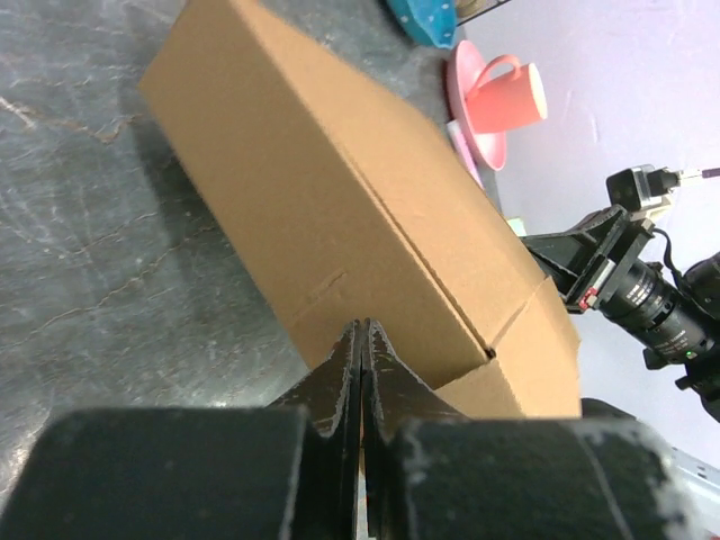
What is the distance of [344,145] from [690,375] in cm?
39.6

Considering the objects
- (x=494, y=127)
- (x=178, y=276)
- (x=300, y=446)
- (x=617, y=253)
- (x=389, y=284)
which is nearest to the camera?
(x=300, y=446)

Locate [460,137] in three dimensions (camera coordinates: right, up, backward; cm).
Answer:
(13.0, 18.4, -60.5)

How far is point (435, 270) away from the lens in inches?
5.86

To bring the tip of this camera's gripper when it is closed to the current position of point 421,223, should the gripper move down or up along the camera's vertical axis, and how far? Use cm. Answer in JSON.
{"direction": "up", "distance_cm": 3.7}

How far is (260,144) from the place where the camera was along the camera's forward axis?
0.168 meters

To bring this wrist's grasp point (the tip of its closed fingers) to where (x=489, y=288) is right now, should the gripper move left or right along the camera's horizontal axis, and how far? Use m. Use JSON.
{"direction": "right", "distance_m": 0.056}

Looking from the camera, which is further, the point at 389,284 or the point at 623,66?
the point at 623,66

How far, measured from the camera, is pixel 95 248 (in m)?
0.194

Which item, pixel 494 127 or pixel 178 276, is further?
pixel 494 127

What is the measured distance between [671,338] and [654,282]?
0.051m

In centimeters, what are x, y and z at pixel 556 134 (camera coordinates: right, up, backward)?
(32.2, 23.2, -74.3)

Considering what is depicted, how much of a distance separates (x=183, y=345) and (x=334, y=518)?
18.0 cm

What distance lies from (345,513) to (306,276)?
0.105 meters

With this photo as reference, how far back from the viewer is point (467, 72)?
26.04 inches

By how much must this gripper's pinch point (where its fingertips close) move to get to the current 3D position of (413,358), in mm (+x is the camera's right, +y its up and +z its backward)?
(18, -11, -3)

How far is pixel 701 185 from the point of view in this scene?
65.1 cm

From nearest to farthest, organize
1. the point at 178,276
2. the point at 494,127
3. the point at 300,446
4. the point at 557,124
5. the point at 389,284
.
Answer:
1. the point at 300,446
2. the point at 389,284
3. the point at 178,276
4. the point at 494,127
5. the point at 557,124

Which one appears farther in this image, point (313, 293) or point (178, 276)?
point (178, 276)

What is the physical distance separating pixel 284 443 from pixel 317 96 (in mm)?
165

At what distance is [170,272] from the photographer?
0.729 feet

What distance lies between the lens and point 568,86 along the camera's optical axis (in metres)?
0.726

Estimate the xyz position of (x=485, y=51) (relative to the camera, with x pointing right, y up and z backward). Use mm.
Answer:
(214, 395, -786)

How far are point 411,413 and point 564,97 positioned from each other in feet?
2.615

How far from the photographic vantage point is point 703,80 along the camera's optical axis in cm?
63.7

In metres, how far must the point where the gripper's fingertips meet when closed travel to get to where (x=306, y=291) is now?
0.030

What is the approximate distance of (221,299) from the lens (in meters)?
0.245
